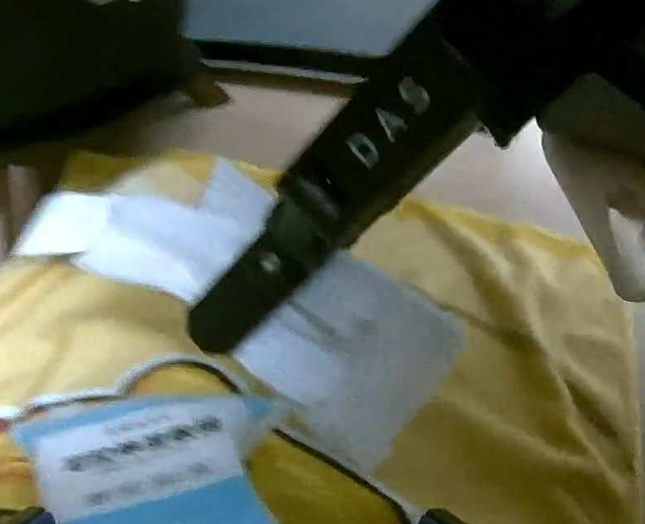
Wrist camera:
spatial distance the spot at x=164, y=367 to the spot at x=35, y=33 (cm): 16.5
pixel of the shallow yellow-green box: not in the image
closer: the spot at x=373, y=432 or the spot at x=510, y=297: spot at x=373, y=432
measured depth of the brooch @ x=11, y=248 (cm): no brooch in view
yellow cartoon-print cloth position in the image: x=520, y=382
